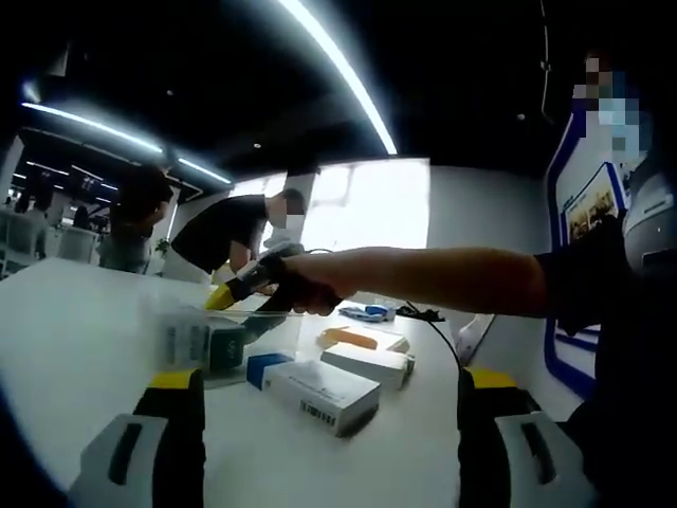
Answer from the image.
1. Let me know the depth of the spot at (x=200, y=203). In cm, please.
510.0 centimeters or so.
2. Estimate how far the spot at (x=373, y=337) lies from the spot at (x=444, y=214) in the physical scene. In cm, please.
approx 237.7 centimeters
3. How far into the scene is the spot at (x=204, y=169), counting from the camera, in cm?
Its depth is about 378.3 centimeters.
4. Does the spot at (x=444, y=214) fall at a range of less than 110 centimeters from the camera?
no
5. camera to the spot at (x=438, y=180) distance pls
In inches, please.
97.7 inches or so.
